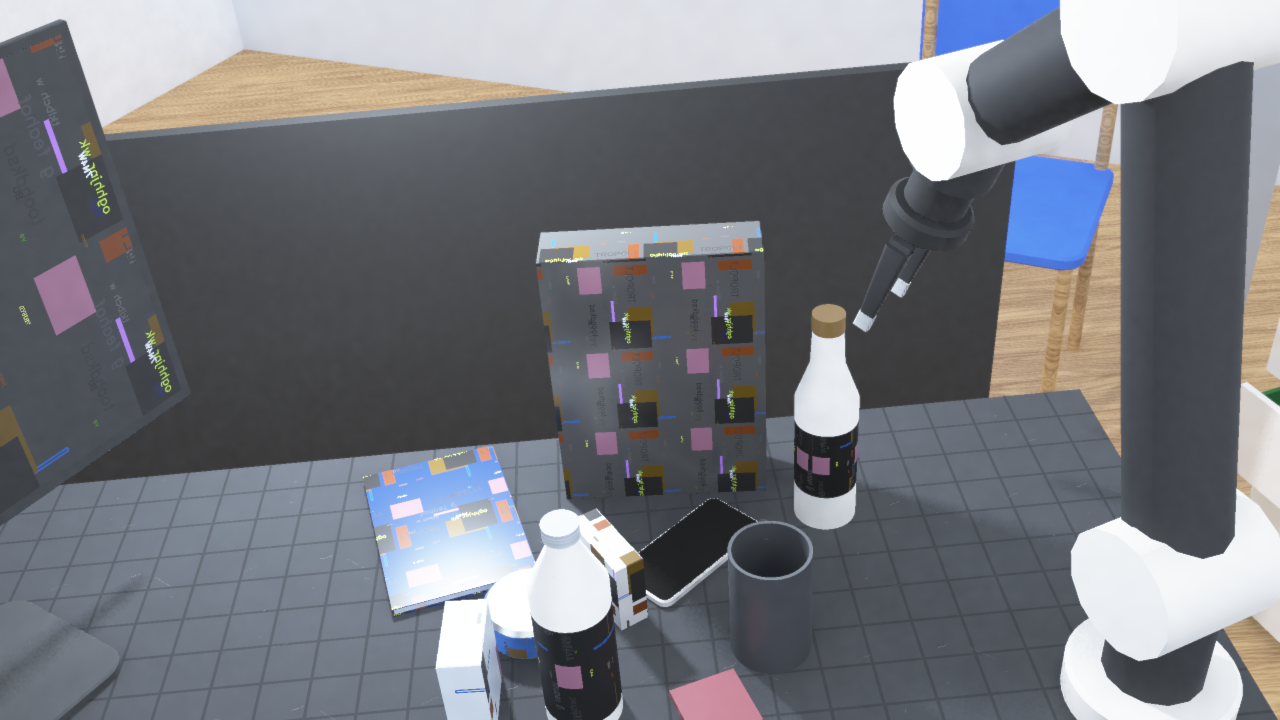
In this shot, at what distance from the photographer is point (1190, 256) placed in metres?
0.823

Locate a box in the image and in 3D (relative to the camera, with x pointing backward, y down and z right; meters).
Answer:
[618,568], at (-1.102, 0.181, -0.019)

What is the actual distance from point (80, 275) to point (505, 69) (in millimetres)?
3462

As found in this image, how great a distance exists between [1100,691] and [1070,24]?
0.524 metres

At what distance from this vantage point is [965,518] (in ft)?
4.042

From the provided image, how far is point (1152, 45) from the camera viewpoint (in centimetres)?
75.7

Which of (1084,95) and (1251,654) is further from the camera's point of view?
(1251,654)

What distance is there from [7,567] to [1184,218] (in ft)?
3.678

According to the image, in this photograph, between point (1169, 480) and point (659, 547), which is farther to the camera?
point (659, 547)

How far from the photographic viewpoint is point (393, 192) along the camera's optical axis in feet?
5.026

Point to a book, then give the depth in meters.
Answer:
(445, 529), 1.255 meters

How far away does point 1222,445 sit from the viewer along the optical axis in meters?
0.880

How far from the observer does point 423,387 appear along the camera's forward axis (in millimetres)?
1698

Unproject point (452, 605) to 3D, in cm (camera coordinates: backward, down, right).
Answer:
(-105.2, 20.4, -15.6)

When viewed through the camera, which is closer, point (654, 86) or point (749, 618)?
point (749, 618)

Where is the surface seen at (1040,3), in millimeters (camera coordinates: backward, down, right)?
(-2538, -714, 802)

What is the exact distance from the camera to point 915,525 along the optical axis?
1.229 meters

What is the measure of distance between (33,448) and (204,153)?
50.7cm

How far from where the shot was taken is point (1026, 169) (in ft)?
8.805
